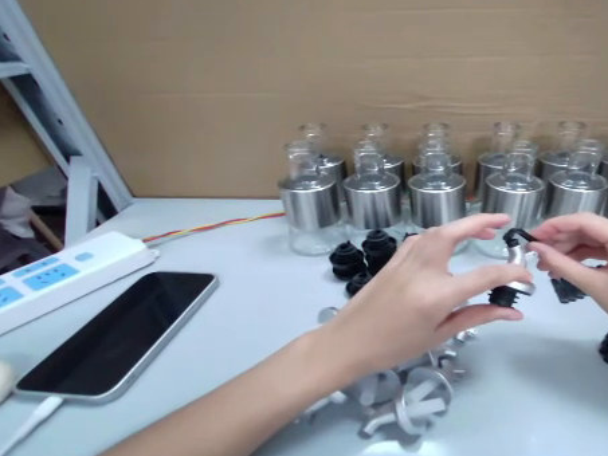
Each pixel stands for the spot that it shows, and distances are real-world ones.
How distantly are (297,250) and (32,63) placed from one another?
0.373 m

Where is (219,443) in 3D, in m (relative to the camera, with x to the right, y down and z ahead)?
(-0.036, 0.142, 0.251)

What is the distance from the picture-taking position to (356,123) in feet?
1.566

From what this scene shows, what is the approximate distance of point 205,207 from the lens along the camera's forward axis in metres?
0.639

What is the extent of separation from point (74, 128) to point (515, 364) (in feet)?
1.884

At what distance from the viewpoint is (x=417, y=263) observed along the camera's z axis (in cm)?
23.7

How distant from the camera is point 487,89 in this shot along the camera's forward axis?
0.408 metres

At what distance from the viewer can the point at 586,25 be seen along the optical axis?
32.8 centimetres

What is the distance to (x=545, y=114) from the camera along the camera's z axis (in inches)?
15.97

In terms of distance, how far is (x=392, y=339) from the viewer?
238 millimetres

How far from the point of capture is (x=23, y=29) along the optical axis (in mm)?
492

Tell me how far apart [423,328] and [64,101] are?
52.4 cm

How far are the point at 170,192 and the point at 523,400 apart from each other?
54.7 centimetres

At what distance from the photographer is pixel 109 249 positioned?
493mm

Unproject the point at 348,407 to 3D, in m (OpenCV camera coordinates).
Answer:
(0.033, 0.150, 0.288)

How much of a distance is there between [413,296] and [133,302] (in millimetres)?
617

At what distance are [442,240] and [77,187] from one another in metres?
0.522

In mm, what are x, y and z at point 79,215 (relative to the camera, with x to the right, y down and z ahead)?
(-260, -26, 624)
